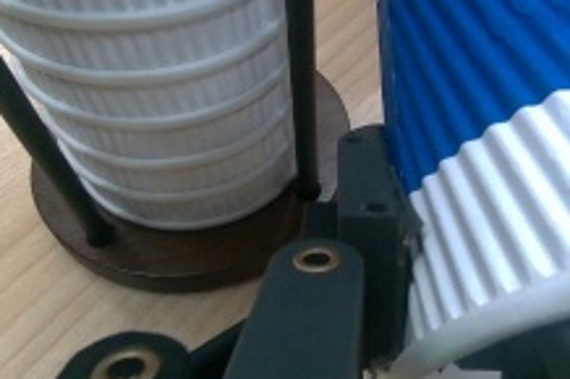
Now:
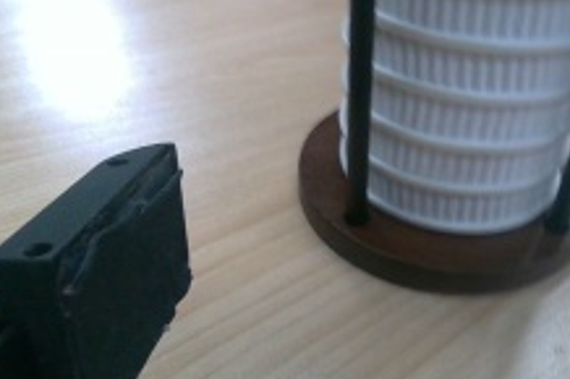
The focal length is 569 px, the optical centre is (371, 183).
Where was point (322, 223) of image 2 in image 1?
[69, 247]
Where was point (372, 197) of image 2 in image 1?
[115, 211]
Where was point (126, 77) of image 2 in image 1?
out of view
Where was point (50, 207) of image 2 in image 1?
on the gripper
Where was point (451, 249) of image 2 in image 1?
[204, 247]
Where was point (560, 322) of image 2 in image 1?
hidden
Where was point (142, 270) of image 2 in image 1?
on the gripper
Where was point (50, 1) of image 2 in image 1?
out of view
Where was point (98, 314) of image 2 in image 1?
on the gripper
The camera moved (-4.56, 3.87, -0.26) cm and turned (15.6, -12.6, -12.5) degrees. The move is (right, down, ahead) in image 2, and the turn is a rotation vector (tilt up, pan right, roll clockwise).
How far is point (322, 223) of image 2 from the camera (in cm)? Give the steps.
In image 1: (69, 247)
Lens distortion: small
Without the rotation = (69, 247) rotated by (-15.6, 12.6, 12.5) degrees = (181, 345)
Parallax in x = 181 - 322 = -141 px
Pixels from centre = 181 - 371 = -190 px
Depth = (focal length · move right - pixels from centre · move ahead) / parallax = (569 · (-4.56) - (-190) · (-0.26)) / (-141) = (-2594.64 - 49.4) / (-141) = -2644.04 / (-141) = 18.8 cm
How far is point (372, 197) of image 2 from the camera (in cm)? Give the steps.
In image 1: (115, 211)
Lens distortion: small
Without the rotation = (115, 211) rotated by (-15.6, 12.6, 12.5) degrees = (231, 321)
Parallax in x = 231 - 372 = -141 px
Pixels from centre = 231 - 371 = -140 px
Depth = (focal length · move right - pixels from centre · move ahead) / parallax = (569 · (-4.56) - (-140) · (-0.26)) / (-141) = (-2594.64 - 36.4) / (-141) = -2631.04 / (-141) = 18.7 cm
